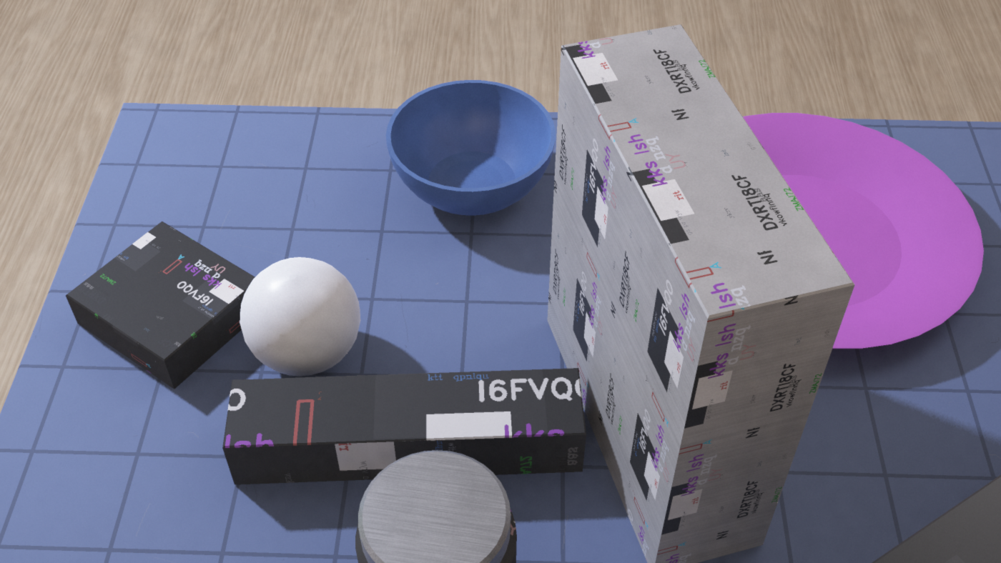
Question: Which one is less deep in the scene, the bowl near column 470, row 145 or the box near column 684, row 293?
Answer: The box.

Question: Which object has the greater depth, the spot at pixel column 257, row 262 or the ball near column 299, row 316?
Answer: The spot at pixel column 257, row 262.

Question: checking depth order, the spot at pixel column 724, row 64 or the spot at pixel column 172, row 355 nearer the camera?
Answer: The spot at pixel column 172, row 355.

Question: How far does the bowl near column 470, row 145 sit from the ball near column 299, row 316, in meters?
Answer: Approx. 0.220 m.

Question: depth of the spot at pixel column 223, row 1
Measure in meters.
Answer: Approx. 2.287 m.

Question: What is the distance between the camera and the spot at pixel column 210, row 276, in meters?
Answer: Approx. 0.666 m.

